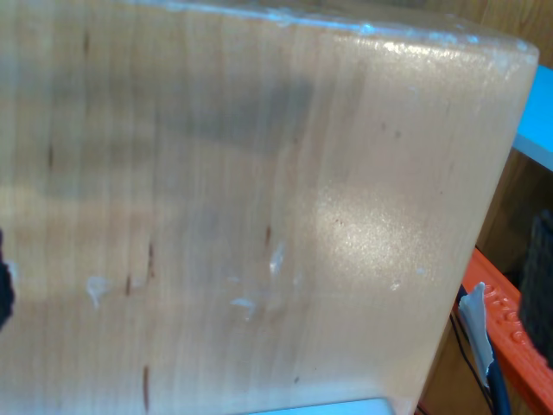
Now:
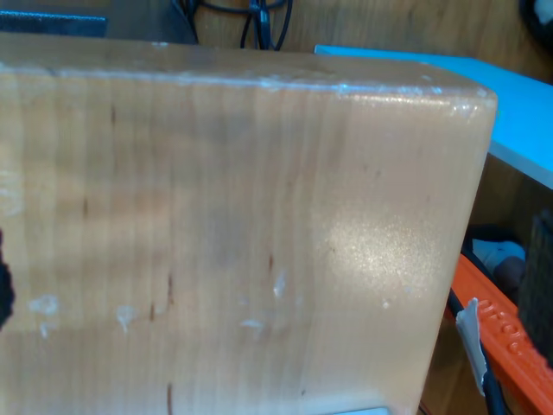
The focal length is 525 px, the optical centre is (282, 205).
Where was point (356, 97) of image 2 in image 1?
[380, 40]
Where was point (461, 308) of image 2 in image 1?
[465, 292]
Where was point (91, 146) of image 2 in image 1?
[58, 81]
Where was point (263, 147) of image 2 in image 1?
[266, 96]
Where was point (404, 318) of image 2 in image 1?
[413, 302]
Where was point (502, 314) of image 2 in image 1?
[505, 300]
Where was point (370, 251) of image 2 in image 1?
[381, 225]
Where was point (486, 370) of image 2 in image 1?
[491, 361]
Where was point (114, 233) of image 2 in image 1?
[85, 191]
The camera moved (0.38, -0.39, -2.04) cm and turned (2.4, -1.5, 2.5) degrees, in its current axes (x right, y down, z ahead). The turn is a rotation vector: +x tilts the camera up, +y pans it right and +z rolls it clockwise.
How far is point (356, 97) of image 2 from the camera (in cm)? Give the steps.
Same point in image 1: (380, 40)
Lens distortion: small
With the camera's turn undone = (380, 40) rotated by (-2.4, 1.5, -2.5) degrees = (386, 59)
Parallax in y = 59 − 97 = -38 px
Pixels from centre = 59 − 205 = -146 px
Depth = (focal length × move down − pixels from centre × move ahead) ÷ parallax = (525 × (-0.39) − (-146) × (-2.04)) ÷ (-38) = (-204.75 − 297.84) ÷ (-38) = -502.59 ÷ (-38) = 13.2 cm
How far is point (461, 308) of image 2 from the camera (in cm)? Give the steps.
Same point in image 1: (465, 292)
Lens distortion: small
With the camera's turn undone = (465, 292) rotated by (-2.4, 1.5, -2.5) degrees = (486, 307)
Parallax in x = 486 − 461 = 25 px
Pixels from centre = 486 − 282 = 204 px
Depth = (focal length × move right − pixels from centre × move ahead) ÷ parallax = (525 × 0.38 − 204 × (-2.04)) ÷ 25 = (199.5 − (-416.16)) ÷ 25 = 615.66 ÷ 25 = 24.6 cm
